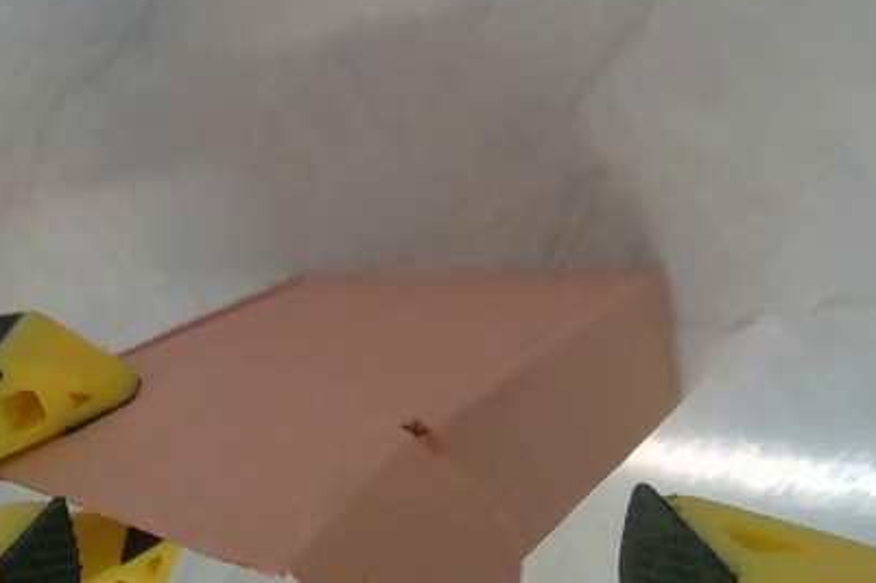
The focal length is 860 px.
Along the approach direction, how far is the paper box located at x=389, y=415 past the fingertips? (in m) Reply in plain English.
Along the tool axis, the paper box sits beyond the tool tip by 0.075 m.
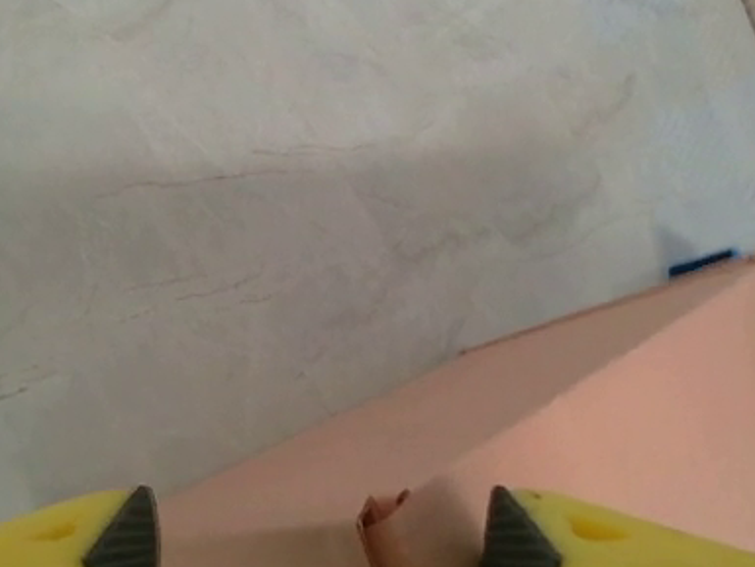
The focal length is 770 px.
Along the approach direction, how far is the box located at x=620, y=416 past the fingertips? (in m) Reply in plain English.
Along the tool axis, the box located at x=620, y=416 sits beyond the tool tip by 0.031 m.
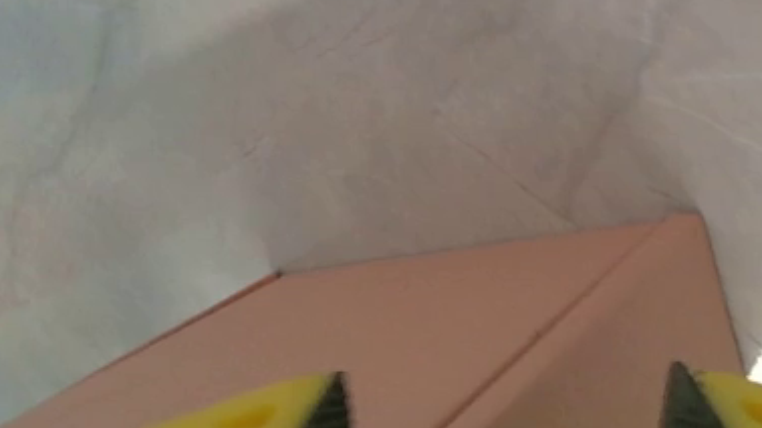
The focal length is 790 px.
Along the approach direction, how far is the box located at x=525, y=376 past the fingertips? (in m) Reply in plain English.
Along the tool axis, the box located at x=525, y=376 sits beyond the tool tip by 0.019 m.
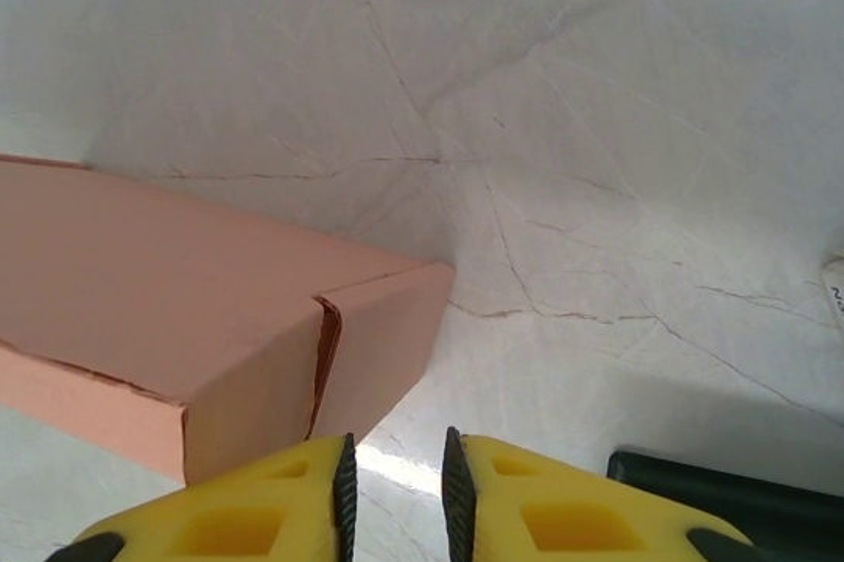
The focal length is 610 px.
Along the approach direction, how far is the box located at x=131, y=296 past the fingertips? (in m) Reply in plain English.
Along the tool axis, the box located at x=131, y=296 sits beyond the tool tip by 0.012 m.
